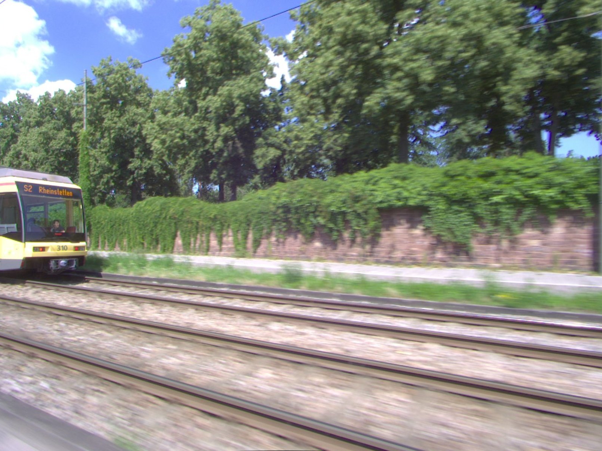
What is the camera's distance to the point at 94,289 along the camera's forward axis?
896 cm

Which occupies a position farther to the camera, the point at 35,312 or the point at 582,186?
the point at 582,186

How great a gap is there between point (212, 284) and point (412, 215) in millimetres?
7164

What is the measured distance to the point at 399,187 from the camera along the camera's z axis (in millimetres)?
12805

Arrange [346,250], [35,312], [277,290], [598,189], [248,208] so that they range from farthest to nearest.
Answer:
[248,208]
[346,250]
[598,189]
[277,290]
[35,312]

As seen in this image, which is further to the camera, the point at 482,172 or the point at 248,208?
the point at 248,208

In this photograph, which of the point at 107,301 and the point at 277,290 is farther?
the point at 277,290

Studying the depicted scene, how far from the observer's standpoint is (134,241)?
889 inches

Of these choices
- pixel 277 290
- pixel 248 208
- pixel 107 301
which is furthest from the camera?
pixel 248 208

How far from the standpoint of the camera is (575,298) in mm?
6820

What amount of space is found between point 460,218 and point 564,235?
108 inches

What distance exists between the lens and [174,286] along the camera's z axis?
31.8 feet

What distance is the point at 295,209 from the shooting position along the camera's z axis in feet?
50.7

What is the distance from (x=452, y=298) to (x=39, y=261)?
37.4 feet

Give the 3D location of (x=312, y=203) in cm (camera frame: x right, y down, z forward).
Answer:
(42, -86, 1477)

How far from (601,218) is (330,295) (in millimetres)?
8066

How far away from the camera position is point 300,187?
15363 mm

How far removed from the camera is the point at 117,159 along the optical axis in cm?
2917

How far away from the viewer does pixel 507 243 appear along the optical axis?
38.3ft

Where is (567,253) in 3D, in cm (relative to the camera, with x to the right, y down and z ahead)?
(762, 77, 1099)

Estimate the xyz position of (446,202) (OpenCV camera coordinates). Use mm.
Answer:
(4662, -721, 12178)

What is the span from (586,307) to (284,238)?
36.3 ft

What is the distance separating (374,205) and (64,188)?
10290 millimetres
